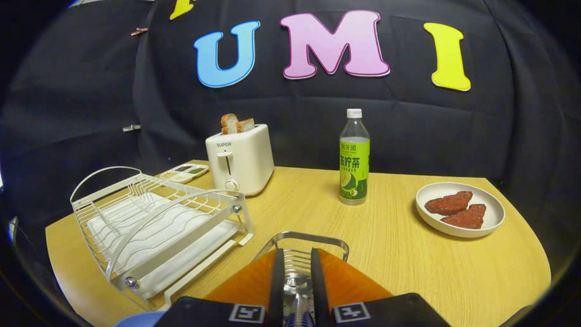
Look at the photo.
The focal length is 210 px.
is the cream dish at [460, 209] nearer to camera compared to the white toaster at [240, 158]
yes
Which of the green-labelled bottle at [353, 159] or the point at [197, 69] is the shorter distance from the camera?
The green-labelled bottle at [353, 159] and the point at [197, 69] differ in depth, and the closer of them is the green-labelled bottle at [353, 159].
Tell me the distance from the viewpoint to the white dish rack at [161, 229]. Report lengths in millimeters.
The white dish rack at [161, 229] has a depth from the camera of 338 mm.
